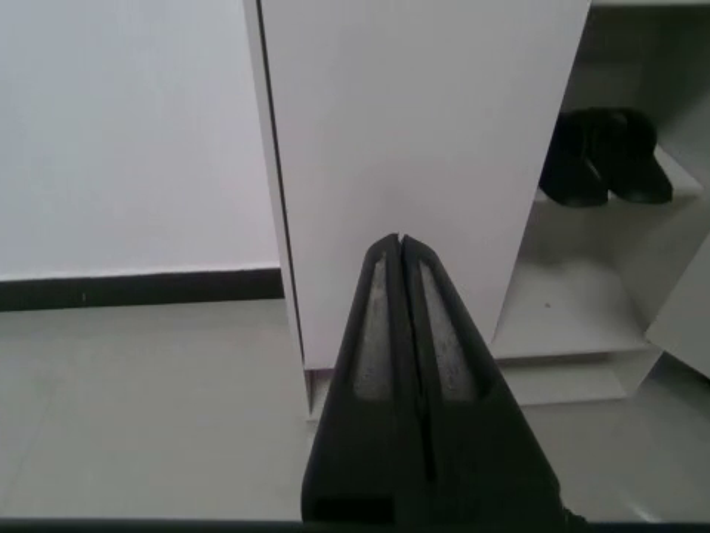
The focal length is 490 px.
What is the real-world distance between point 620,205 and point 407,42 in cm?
53.2

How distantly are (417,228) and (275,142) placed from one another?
16.2 cm

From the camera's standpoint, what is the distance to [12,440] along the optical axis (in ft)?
2.33

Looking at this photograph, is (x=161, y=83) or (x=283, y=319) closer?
(x=161, y=83)

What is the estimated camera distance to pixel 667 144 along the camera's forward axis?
2.042 feet

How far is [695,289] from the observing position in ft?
1.87

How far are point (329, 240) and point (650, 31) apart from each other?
538 mm

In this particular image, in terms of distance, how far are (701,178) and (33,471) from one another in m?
0.95

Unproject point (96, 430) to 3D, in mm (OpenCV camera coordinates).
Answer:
(-385, 244, 719)

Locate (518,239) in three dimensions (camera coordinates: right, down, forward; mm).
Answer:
(170, -29, 505)

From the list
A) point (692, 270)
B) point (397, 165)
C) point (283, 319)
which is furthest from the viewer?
point (283, 319)

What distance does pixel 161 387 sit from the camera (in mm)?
769

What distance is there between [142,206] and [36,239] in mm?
193

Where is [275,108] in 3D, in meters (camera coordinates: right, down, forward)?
(-0.061, -0.121, 0.376)

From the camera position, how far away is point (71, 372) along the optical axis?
31.05 inches

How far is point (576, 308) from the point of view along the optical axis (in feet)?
2.33

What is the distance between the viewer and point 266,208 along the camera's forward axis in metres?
0.78

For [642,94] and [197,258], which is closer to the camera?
[642,94]

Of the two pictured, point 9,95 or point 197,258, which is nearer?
point 9,95

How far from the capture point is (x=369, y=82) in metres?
0.37

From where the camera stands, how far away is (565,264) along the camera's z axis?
77.2 cm

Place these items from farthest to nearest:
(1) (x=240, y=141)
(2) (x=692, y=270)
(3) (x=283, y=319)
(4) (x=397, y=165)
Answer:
(3) (x=283, y=319), (1) (x=240, y=141), (2) (x=692, y=270), (4) (x=397, y=165)

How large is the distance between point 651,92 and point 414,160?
0.44 meters
